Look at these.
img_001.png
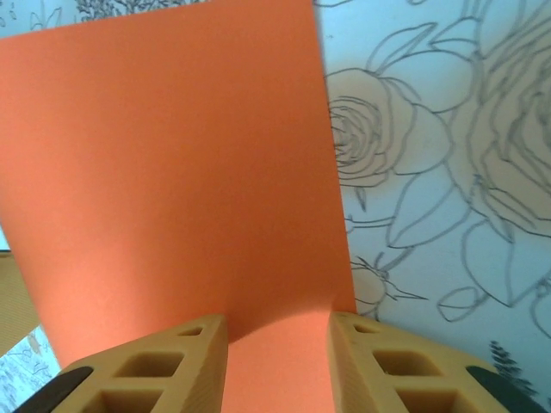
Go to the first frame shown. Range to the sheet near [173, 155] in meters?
Roughly 0.094 metres.
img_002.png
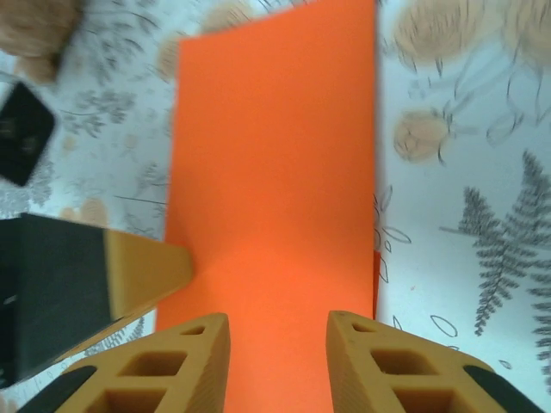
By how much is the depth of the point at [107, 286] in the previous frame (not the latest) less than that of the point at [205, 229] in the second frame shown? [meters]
0.060 metres.
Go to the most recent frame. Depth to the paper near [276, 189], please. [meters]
Roughly 0.156 metres.
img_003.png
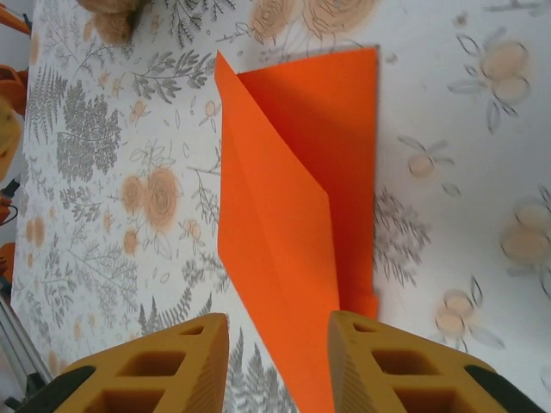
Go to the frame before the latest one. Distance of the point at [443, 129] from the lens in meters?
Roughly 0.119 metres.
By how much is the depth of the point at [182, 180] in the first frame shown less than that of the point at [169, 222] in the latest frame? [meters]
0.143 metres.
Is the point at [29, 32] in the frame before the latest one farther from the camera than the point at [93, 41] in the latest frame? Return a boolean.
False
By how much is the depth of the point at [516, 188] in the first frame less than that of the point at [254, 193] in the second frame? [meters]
0.101 metres.
